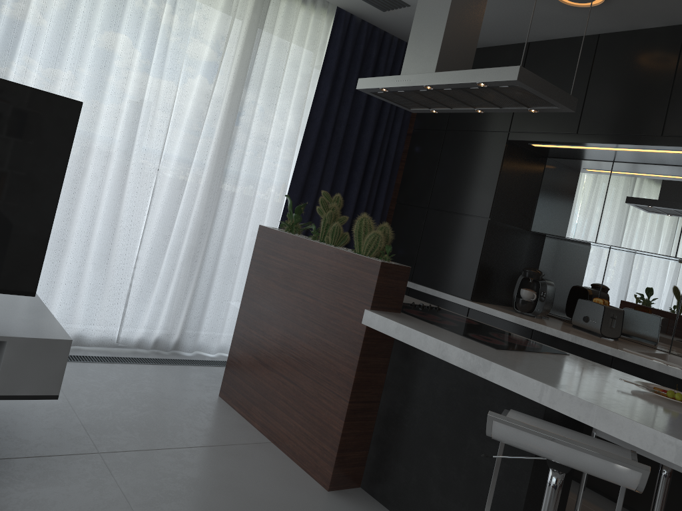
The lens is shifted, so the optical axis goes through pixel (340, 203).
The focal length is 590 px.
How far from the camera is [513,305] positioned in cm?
389

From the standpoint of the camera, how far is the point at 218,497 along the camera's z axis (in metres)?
2.16

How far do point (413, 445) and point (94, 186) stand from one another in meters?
2.28

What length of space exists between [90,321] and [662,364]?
3117 millimetres

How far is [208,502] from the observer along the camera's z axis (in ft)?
6.90

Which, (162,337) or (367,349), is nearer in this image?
(367,349)

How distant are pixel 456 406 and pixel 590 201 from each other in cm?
223

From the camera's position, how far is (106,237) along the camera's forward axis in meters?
3.45

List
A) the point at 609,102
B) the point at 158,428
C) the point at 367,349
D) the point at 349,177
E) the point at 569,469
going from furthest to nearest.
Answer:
the point at 349,177, the point at 609,102, the point at 158,428, the point at 367,349, the point at 569,469

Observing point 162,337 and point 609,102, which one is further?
point 162,337

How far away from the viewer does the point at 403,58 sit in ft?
15.2

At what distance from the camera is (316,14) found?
13.6 ft

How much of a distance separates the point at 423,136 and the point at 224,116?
158cm

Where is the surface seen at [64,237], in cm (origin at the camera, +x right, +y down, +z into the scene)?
(-155, 20, 330)

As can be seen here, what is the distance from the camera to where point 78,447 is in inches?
89.9

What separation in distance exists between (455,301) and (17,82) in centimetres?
293

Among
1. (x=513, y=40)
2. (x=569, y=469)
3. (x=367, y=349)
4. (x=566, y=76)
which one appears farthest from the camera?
(x=513, y=40)

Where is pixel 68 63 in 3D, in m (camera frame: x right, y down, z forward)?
(-1.51, -0.77, 3.26)

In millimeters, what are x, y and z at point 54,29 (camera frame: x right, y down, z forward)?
(-1552, -942, 3192)

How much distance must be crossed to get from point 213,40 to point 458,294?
2.33 m

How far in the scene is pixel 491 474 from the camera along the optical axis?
2044 millimetres

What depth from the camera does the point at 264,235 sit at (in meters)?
3.19

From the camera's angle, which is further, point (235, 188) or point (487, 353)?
point (235, 188)
